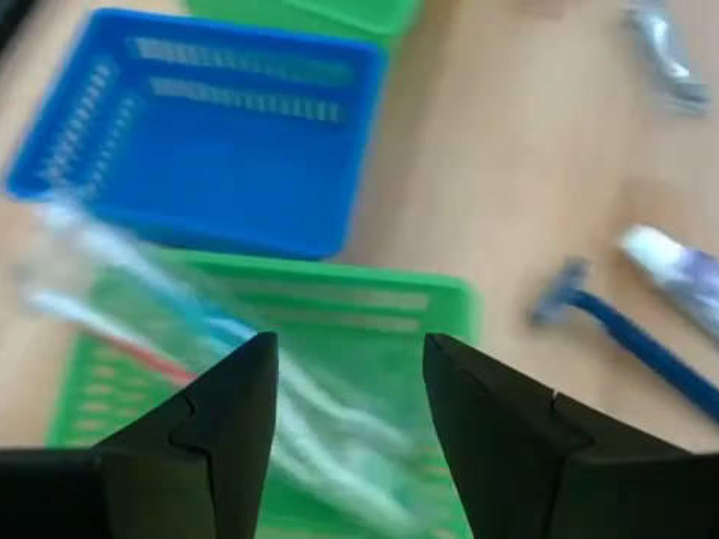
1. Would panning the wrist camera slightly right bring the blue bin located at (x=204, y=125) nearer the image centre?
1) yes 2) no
2)
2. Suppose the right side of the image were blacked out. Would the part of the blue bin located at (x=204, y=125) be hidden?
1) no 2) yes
1)
